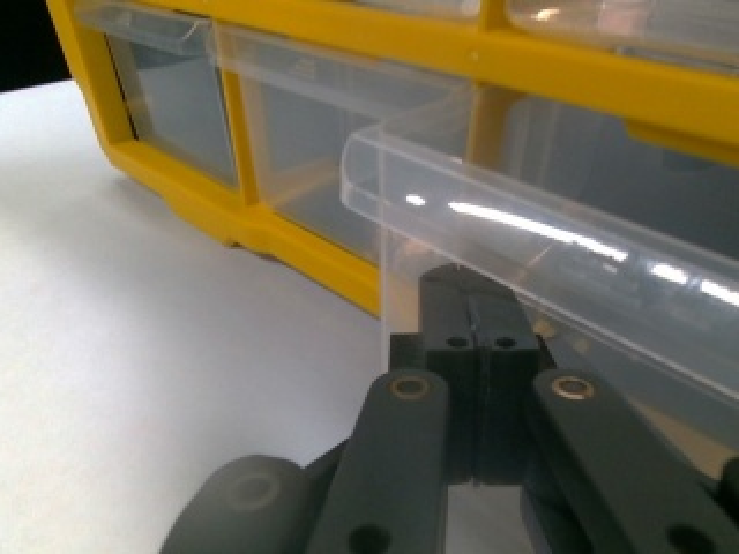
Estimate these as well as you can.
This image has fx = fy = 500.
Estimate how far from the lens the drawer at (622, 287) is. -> 6.5 cm.
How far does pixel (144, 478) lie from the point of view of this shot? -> 15.9 cm.
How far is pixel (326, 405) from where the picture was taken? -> 17.8 cm.
